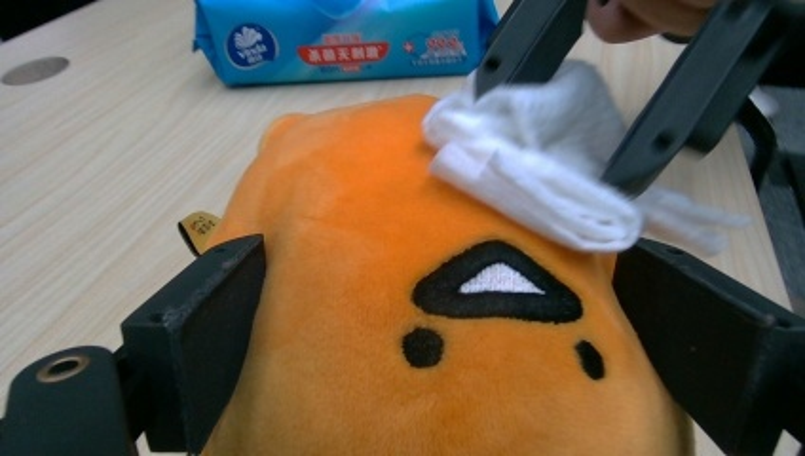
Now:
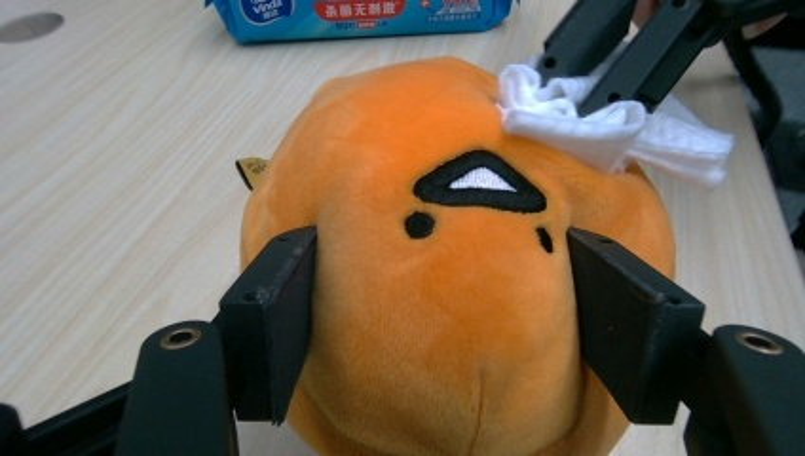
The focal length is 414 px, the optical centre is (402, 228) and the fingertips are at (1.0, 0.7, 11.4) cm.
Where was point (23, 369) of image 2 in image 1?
out of view
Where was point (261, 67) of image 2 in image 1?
[244, 109]
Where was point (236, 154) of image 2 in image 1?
[203, 199]
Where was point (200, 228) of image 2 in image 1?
[153, 275]
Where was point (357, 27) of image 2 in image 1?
[342, 71]
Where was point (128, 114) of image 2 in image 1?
[107, 155]
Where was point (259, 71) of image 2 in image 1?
[242, 113]
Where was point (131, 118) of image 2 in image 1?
[110, 159]
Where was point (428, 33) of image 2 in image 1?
[413, 76]
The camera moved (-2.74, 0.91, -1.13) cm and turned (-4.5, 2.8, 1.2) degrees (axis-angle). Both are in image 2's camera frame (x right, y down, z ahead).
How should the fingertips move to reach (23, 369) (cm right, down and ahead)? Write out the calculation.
In image 1: out of view, so can't triangulate
Estimated depth ≈ 15.8 cm
Right of the camera = (x - centre x) * depth / focal length = (23 - 402) * 15.8 / 414 = -14.5 cm
Down from the camera = (y - centre y) * depth / focal length = (369 - 228) * 15.8 / 414 = 5.4 cm
Offset = (right, down, depth) - fingertips = (-14.5, 5.4, 15.8) - (1.0, 0.7, 11.4) = (-15.5, 4.7, 4.4) cm
Between the fingers? no
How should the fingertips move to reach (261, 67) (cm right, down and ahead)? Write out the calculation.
In image 1: (244, 109)
Lens distortion: small
With the camera's turn undone = (244, 109) rotated by (4.5, -2.8, -1.2) degrees = (213, 74)
Parallax in x = 213 - 261 = -48 px
Pixels from centre = 213 - 402 = -189 px
Depth = (focal length * move right - pixels from centre * move ahead) / parallax = (414 * (-2.74) - (-189) * (-1.13)) / (-48) = (-1134.36 - 213.57) / (-48) = -1347.93 / (-48) = 28.1 cm
Right of the camera = (x - centre x) * depth / focal length = (261 - 402) * 28.1 / 414 = -9.6 cm
Down from the camera = (y - centre y) * depth / focal length = (67 - 228) * 28.1 / 414 = -10.9 cm
Offset = (right, down, depth) - fingertips = (-9.6, -10.9, 28.1) - (1.0, 0.7, 11.4) = (-10.6, -11.6, 16.7) cm
Between the fingers? no
